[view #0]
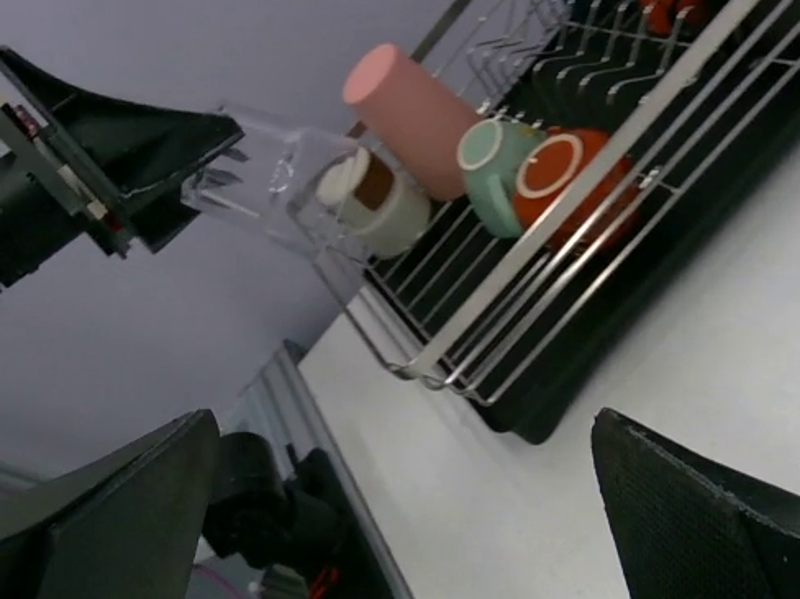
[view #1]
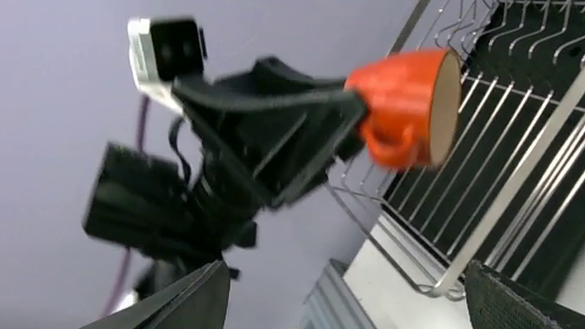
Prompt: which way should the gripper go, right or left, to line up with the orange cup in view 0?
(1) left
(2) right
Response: 2

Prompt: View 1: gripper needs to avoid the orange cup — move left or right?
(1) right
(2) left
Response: 2

